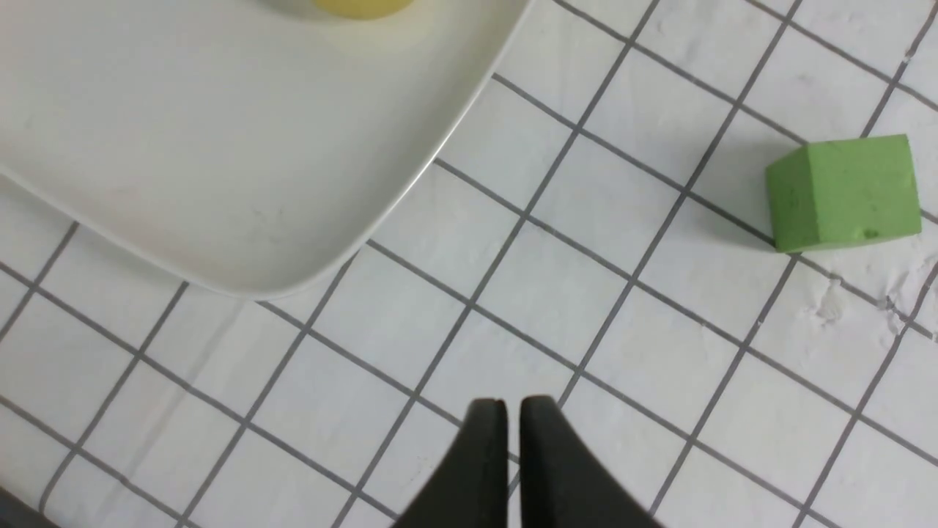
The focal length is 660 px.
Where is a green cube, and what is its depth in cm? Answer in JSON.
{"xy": [843, 192], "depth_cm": 22.3}
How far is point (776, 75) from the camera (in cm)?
26.4
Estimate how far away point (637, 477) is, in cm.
24.8
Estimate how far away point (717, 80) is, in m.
0.263
